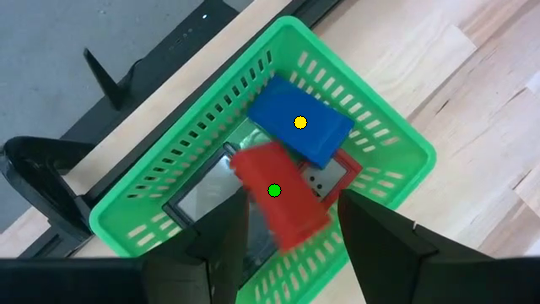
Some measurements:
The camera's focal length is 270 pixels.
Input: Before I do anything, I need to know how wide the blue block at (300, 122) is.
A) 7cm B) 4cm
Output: B
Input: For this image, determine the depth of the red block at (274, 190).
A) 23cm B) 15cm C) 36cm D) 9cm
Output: B
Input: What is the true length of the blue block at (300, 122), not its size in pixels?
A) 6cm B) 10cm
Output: A
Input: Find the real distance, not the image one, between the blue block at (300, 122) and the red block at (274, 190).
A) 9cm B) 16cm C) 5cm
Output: C
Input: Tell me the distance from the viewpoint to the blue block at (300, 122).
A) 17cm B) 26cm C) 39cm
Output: A
